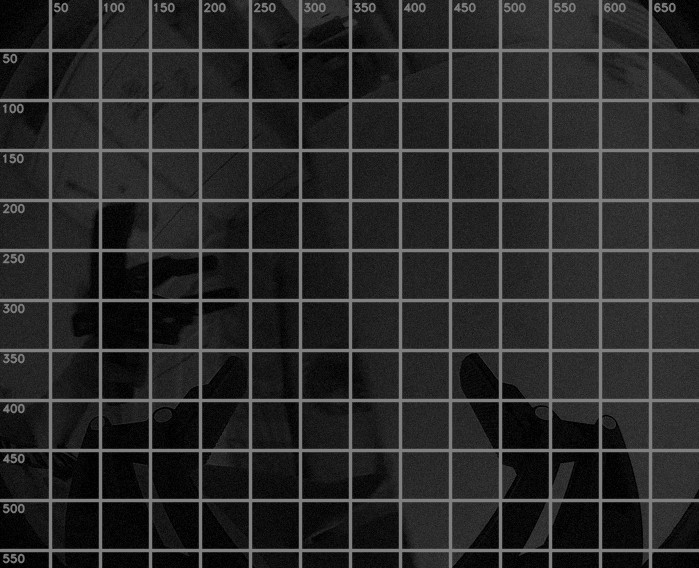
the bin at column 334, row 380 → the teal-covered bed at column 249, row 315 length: 45.0 cm.
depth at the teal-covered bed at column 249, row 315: 106.1 cm.
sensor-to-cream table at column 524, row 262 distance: 19.5 cm.
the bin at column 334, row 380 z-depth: 91.9 cm.
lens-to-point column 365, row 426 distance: 91.6 cm.
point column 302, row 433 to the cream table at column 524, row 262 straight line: 110.7 cm.
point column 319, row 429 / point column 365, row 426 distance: 21.0 cm.
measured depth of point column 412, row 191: 29.0 cm.
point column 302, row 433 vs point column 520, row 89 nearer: Point column 520, row 89.
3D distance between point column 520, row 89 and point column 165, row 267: 56.9 cm.
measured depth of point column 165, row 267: 24.6 cm.
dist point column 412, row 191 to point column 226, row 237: 107.3 cm.
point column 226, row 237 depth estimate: 113.1 cm.
